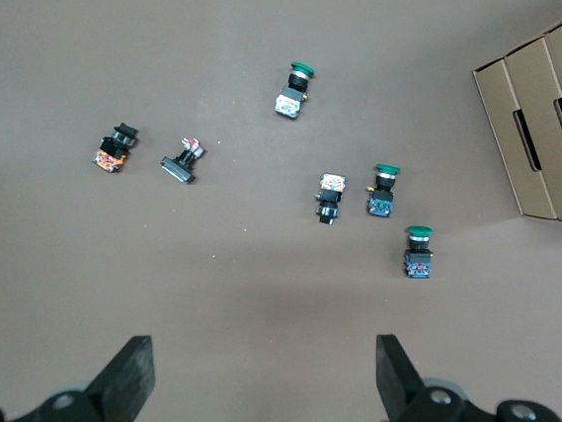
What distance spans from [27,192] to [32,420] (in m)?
0.637

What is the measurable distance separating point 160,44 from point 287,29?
19.9cm

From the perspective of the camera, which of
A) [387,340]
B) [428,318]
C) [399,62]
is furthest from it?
[428,318]

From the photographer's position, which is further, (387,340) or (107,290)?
(107,290)

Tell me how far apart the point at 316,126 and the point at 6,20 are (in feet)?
1.685

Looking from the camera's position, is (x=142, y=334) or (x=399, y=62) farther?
(x=142, y=334)

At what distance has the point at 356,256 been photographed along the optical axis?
61.1cm

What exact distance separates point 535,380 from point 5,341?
2.924 ft

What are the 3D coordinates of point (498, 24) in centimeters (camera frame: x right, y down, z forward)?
(32.9, -28.3, 56.4)

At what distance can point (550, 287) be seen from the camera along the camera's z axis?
599 mm

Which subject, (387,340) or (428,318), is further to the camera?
(428,318)

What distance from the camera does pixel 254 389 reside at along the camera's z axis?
64.2 cm

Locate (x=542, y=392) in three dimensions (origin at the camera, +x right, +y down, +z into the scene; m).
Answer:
(0.432, 0.300, 0.616)

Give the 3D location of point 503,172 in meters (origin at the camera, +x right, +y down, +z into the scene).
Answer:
(0.347, -0.060, 0.585)

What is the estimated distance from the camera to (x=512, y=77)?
0.487 metres

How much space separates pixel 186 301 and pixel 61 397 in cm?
54.3

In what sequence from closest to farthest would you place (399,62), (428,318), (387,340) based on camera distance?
1. (387,340)
2. (399,62)
3. (428,318)

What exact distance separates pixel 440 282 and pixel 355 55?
381mm

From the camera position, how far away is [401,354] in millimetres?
130

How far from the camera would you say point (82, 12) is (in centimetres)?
59.6

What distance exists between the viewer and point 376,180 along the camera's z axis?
58.9cm

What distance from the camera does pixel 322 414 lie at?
64.0cm

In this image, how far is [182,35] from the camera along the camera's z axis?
0.591 meters
